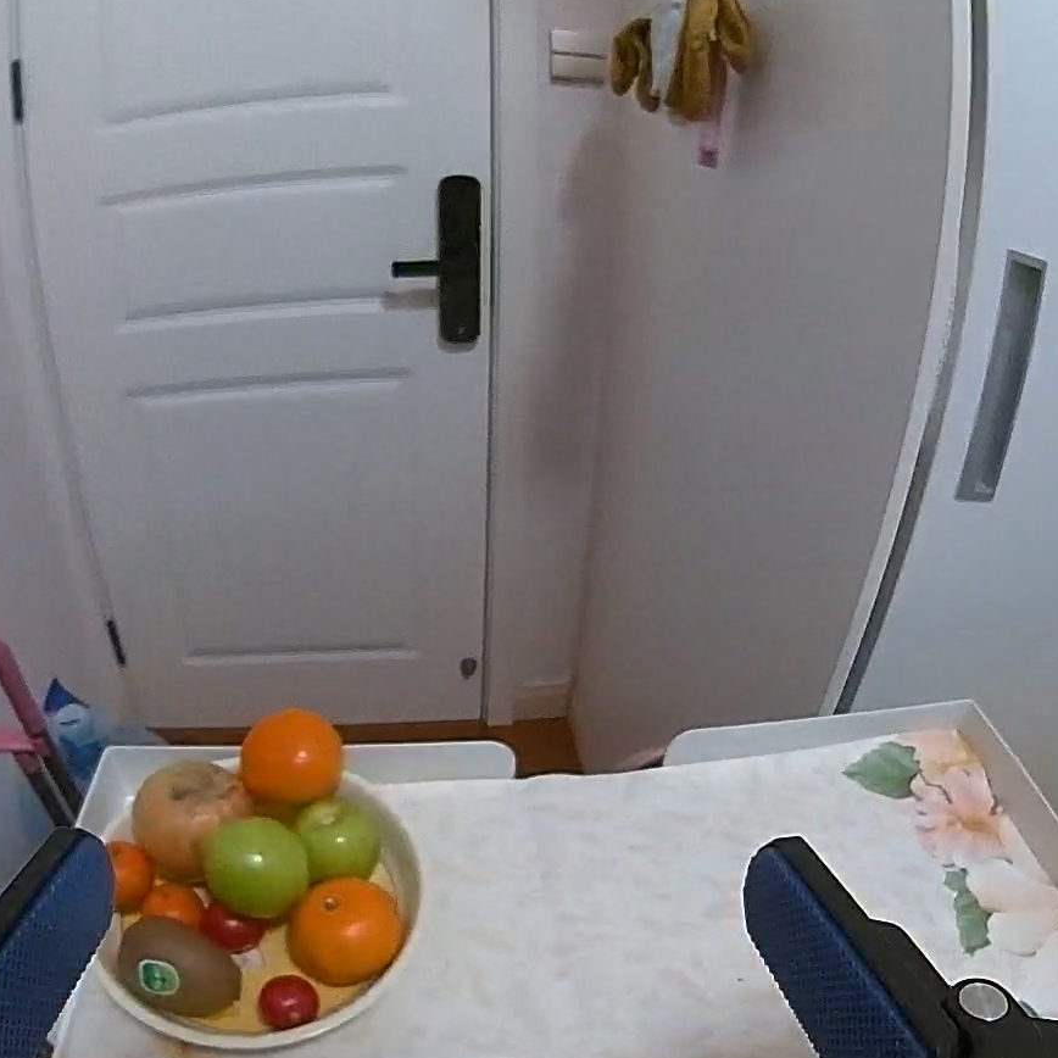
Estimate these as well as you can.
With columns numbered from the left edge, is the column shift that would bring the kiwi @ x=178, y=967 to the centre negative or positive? positive
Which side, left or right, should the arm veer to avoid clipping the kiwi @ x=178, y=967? right
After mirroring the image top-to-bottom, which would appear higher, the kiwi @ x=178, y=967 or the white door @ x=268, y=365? the kiwi
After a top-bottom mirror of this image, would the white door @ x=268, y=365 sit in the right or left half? left
